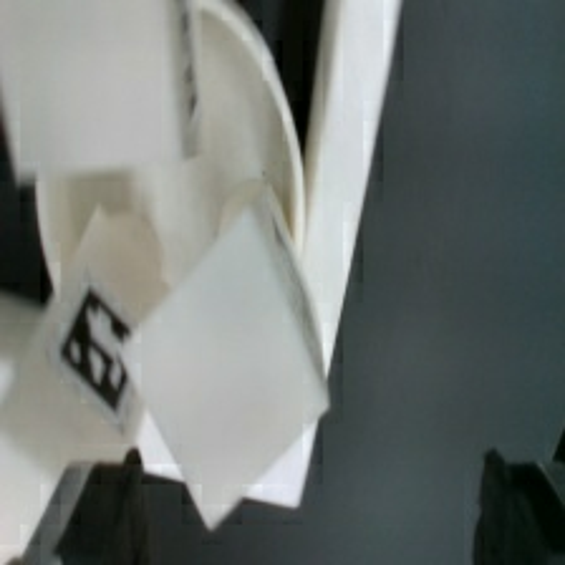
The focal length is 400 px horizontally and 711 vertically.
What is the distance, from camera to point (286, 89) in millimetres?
176

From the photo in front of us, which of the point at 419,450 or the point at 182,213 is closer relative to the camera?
the point at 182,213

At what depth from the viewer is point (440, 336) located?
0.21 m

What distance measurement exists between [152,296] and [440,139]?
135 mm

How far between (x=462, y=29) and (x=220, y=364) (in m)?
0.15

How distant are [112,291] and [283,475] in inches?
3.68

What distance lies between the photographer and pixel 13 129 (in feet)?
0.28

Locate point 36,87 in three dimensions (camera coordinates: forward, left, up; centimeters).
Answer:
(8.3, 5.2, 2.2)

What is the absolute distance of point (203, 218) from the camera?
180 millimetres

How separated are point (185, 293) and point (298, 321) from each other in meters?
0.03

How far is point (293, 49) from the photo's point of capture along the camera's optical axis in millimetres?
172

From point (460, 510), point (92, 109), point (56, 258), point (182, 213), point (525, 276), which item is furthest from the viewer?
point (460, 510)

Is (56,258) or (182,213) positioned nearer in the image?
(56,258)

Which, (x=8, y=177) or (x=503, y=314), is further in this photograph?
(x=503, y=314)

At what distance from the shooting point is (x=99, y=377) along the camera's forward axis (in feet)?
0.41

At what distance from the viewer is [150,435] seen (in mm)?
178

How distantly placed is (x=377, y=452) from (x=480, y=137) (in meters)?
0.11

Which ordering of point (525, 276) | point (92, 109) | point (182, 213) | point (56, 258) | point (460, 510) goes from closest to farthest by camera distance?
point (92, 109) → point (56, 258) → point (182, 213) → point (525, 276) → point (460, 510)

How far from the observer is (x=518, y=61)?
7.20 inches

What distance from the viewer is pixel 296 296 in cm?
10.4

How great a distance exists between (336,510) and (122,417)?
0.484ft

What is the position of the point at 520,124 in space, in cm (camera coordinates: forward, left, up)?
(19.0, -11.1, 4.1)

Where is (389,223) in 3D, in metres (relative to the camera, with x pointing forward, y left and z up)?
(0.196, -0.051, 0.015)
